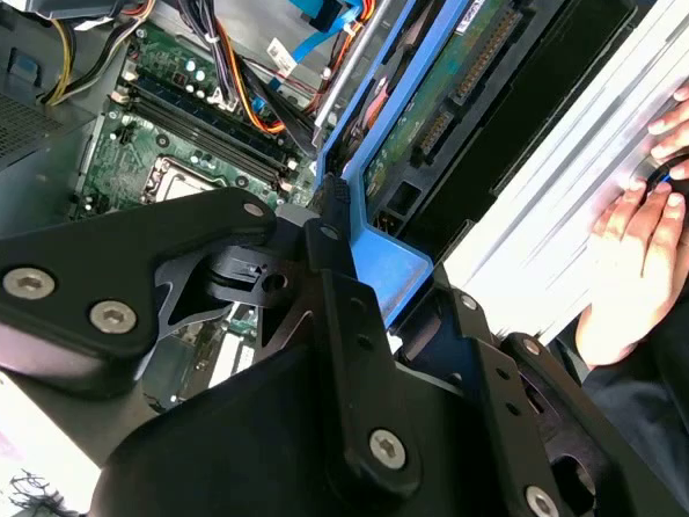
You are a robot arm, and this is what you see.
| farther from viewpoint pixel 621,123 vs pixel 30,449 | pixel 621,123 |
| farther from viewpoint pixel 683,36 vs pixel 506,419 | pixel 683,36 |
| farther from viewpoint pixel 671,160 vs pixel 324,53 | pixel 671,160 |
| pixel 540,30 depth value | 0.114 m |
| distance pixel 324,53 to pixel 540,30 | 0.247 m |
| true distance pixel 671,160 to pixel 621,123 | 0.053 m |
